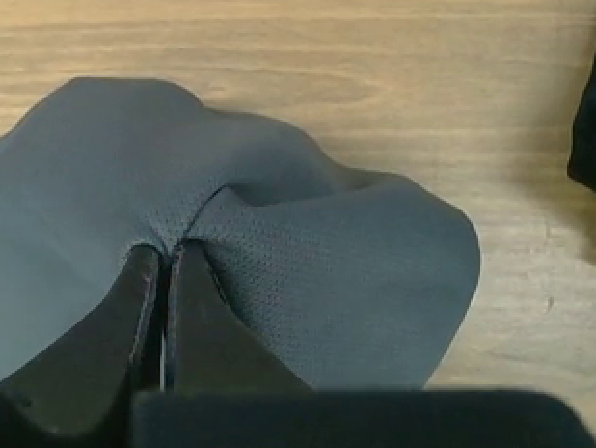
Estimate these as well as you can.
Q1. Estimate how far from the lens the point at (386, 107) is.
(A) 230 mm
(B) 326 mm
A1. B

Q2. Along the optical axis, what's the offset from the point at (276, 246) to the point at (110, 62)?
(A) 304 mm
(B) 195 mm
A2. B

Q3. Does the point at (170, 51) or the point at (193, 157) sit farther from the camera?
(A) the point at (193, 157)
(B) the point at (170, 51)
A3. B

Q4. Give me the range from the camera to the point at (379, 87).
(A) 81 mm
(B) 163 mm
(C) 327 mm
(D) 657 mm
A4. C

Q5. Camera distance of the point at (458, 369)?
(A) 319 mm
(B) 472 mm
A5. A

